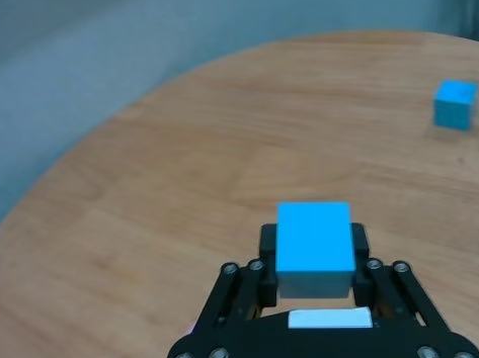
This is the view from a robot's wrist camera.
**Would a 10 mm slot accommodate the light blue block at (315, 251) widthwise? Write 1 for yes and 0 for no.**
0

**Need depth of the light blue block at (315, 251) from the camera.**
149 mm

